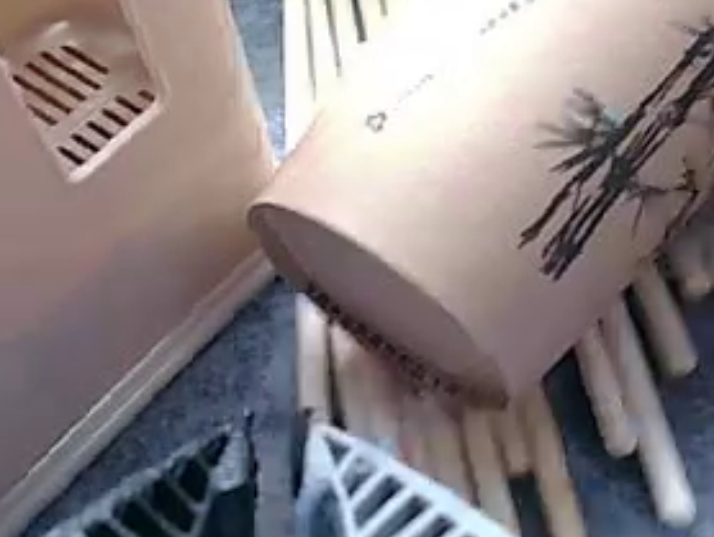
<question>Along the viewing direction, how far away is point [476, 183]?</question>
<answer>0.173 m</answer>
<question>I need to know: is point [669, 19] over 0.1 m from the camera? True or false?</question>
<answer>true</answer>
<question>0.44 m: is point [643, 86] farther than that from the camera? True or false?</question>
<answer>false</answer>
